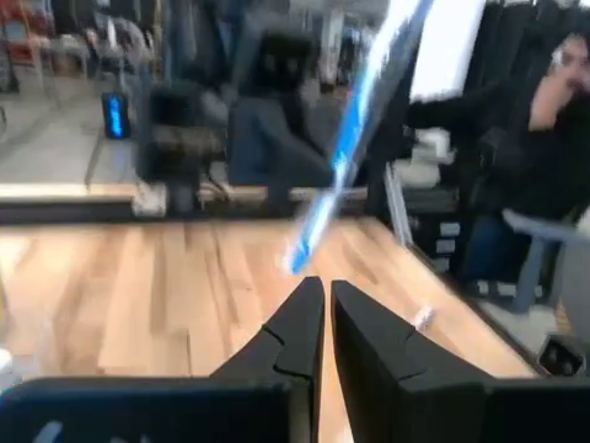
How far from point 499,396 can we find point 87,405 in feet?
0.12

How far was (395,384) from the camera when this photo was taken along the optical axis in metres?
0.06

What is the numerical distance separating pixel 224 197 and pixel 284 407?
2.372 feet

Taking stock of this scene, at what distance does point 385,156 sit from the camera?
716 millimetres

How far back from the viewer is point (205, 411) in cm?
3.5

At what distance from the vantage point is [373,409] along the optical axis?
0.07m

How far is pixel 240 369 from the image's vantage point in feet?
0.20

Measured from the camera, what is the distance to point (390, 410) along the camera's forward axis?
0.206ft

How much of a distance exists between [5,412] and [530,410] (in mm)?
48

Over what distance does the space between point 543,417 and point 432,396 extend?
0.047ft

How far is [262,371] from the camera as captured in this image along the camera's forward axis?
0.06 metres

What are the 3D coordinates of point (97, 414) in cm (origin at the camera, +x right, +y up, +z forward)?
(-1.8, -1.7, 3.5)

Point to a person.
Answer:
[583, 111]

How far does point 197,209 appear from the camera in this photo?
2.381 ft

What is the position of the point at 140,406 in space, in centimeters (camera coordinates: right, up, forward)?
(-1.4, -1.7, 3.5)
